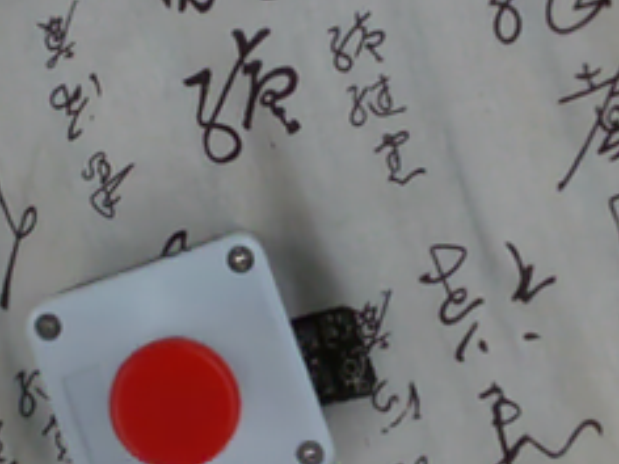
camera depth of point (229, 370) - 0.314 m
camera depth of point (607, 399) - 0.403 m
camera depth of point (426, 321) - 0.399 m
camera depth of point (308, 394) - 0.337 m
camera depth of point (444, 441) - 0.401 m
